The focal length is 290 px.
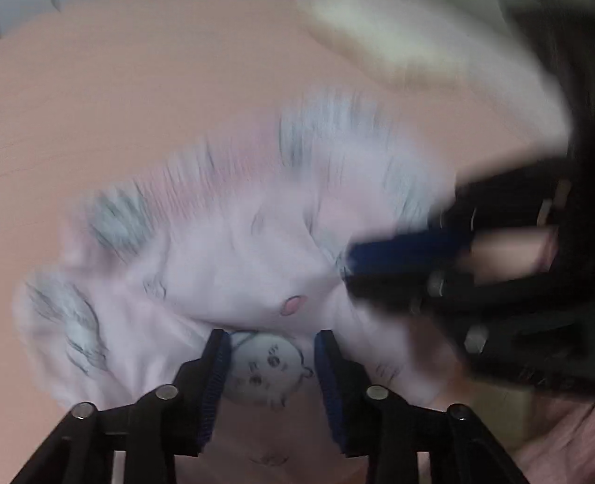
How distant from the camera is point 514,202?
0.111 m

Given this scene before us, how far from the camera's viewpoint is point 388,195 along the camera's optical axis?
16.1cm

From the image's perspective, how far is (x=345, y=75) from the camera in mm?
229

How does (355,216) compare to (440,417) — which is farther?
(355,216)

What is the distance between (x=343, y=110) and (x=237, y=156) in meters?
0.093

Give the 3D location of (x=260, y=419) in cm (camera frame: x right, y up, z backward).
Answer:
(-1.4, -7.2, -10.0)

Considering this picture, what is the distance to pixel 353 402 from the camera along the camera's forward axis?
75mm

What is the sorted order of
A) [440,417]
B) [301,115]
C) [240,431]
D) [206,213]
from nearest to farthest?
1. [440,417]
2. [240,431]
3. [206,213]
4. [301,115]

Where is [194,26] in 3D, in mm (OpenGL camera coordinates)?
(-111, 253, -250)

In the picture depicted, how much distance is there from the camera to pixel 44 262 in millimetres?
99

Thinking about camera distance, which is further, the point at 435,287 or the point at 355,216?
the point at 355,216

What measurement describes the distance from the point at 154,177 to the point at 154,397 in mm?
110

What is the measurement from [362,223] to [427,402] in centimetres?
9.7

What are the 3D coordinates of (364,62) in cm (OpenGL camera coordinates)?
(7.5, 19.1, -25.8)

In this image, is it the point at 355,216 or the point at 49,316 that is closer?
the point at 49,316

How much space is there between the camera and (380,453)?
0.174 ft

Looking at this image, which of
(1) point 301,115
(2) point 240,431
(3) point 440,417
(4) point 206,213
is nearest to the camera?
(3) point 440,417

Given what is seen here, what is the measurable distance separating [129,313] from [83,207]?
0.065 meters

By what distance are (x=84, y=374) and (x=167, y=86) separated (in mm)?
196

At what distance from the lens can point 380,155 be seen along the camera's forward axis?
176 millimetres

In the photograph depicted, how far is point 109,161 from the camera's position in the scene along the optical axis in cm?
13.5

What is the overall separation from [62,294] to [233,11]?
0.392 m

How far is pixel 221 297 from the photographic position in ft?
0.379
